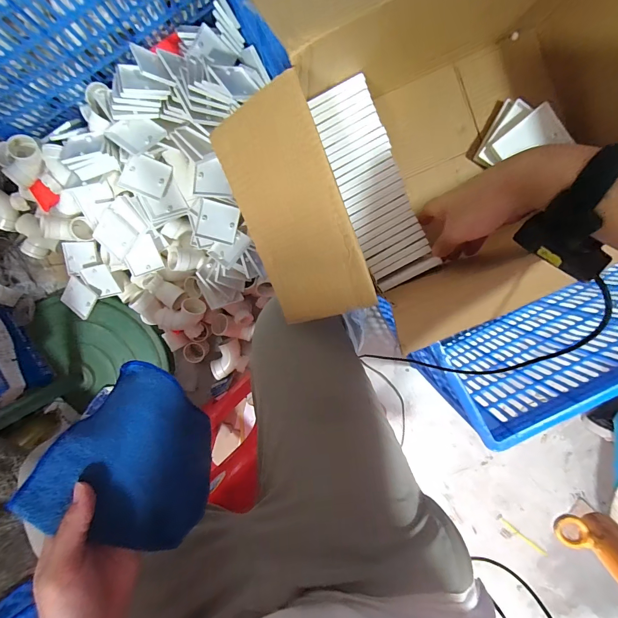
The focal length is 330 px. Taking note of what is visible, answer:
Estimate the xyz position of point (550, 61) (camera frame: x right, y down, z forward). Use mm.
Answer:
(318, -327, 432)

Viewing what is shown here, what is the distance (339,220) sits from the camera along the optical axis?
0.307 m

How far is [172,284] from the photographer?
30.81 inches

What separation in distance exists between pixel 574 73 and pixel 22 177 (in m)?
0.994

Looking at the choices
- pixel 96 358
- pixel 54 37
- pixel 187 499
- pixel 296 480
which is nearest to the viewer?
pixel 187 499

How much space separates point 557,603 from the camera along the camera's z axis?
98.8cm

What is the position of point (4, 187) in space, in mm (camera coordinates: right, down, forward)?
(-717, -287, 772)

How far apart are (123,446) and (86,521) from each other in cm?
5.6

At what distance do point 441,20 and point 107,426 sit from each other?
541 mm

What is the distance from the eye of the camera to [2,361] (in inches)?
29.61

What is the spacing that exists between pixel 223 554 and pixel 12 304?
82.2 cm

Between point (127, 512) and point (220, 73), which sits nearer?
point (127, 512)

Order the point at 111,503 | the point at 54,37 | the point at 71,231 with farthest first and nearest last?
the point at 71,231 → the point at 54,37 → the point at 111,503

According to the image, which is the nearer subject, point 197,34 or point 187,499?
point 187,499

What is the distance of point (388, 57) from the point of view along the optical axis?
0.382 metres

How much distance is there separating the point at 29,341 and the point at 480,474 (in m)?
1.302

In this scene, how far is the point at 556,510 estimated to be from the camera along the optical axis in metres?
0.992

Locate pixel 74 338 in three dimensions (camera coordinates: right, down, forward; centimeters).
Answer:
(-62.0, 7.8, 86.6)

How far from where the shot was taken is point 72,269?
0.824 m

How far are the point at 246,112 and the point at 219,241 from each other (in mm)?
440

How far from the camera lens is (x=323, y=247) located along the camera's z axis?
1.069ft

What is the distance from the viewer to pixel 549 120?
429 mm
